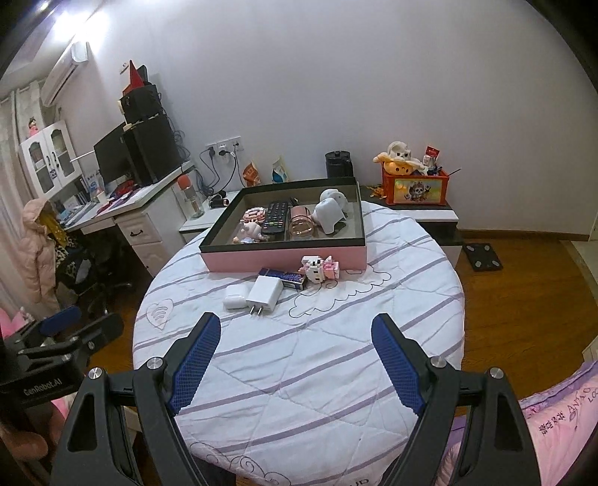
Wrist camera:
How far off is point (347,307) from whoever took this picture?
298 mm
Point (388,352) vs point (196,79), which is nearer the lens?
Point (388,352)
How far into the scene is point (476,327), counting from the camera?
836 mm
